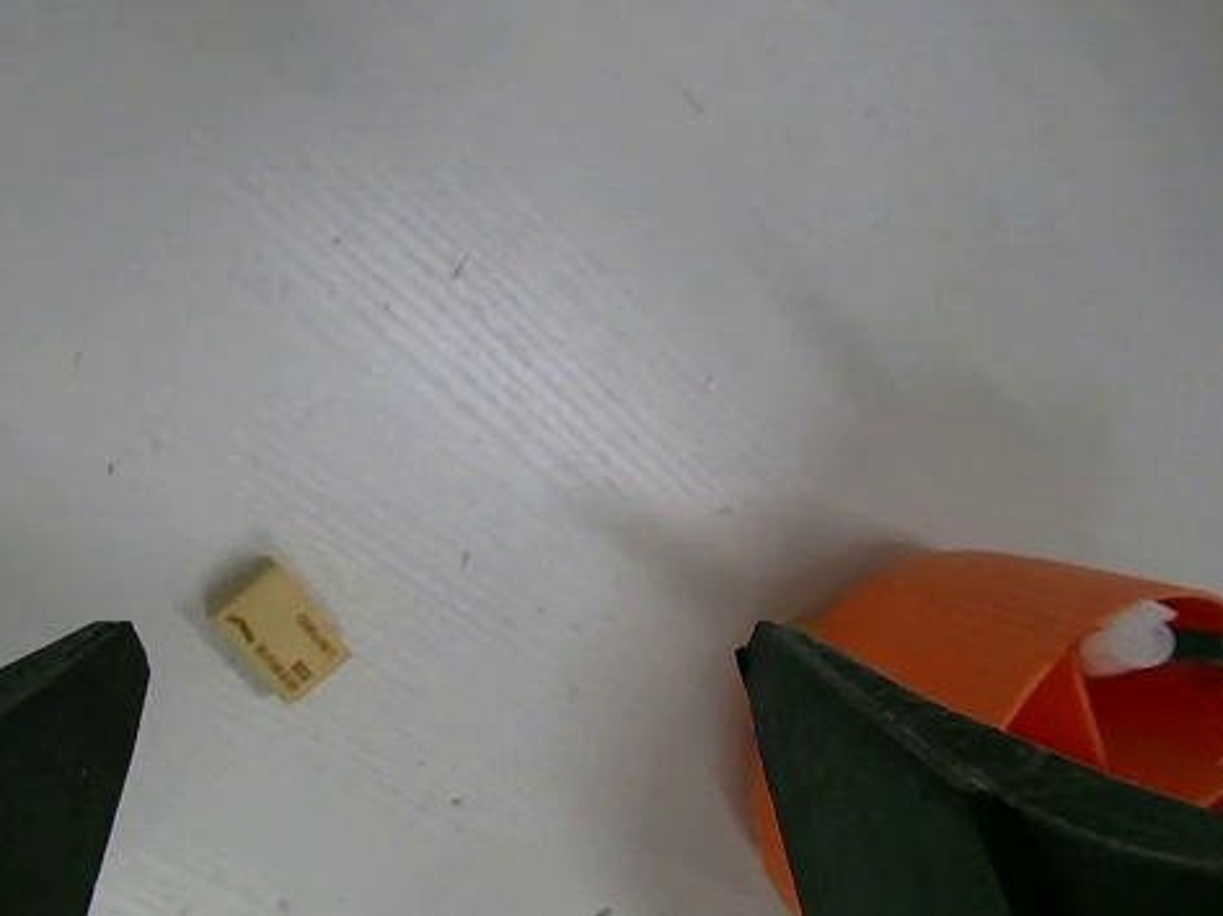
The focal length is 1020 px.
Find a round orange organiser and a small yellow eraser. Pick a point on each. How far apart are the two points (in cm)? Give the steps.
Round orange organiser: at (978, 632), depth: about 26.9 cm
Small yellow eraser: at (272, 619), depth: about 25.5 cm
Gap in the image plane: about 18.5 cm
Depth gap = 26.9 - 25.5 = 1.4 cm
Distance = sqrt(gap in the image plane^2 + depth gap^2) = sqrt(18.5^2 + 1.4^2) = 18.6 cm
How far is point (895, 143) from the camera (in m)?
0.320
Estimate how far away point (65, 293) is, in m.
0.234
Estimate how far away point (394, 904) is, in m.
0.296
